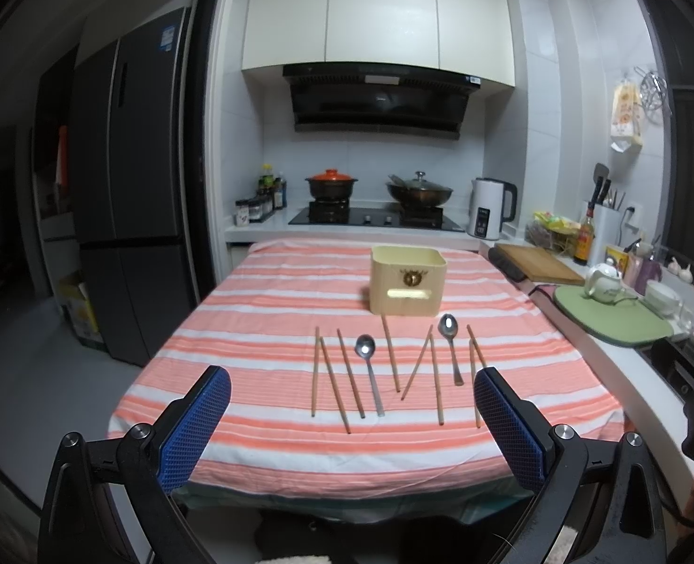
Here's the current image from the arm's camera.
Give me the range from the camera to the cream utensil box at (408, 281). (Unit: mm) A rough figure will do. Tell me briefly. Answer: Estimated at 601 mm.
Okay, the surface at (152, 126) versus the surface at (563, 269): which one's closer to the camera? Tell me briefly. Answer: The surface at (563, 269), I think.
How much distance lies between the cream utensil box at (408, 281) and the surface at (206, 286), point to point? (Unit: mm) A rough figure will do. Tell me briefly. Answer: Best guess: 901 mm.
Which is farther out, the surface at (496, 173) or the surface at (206, 286)? Tell me briefly. Answer: The surface at (496, 173) is deeper.
From the camera's point of view, which is nearer: the surface at (584, 341) or the surface at (165, 284)? Tell me briefly. Answer: That's the surface at (584, 341).
The surface at (117, 272) is how far from the camera? (Unit: mm) A rough figure will do. Tell me briefly. Answer: Roughly 1139 mm from the viewpoint.
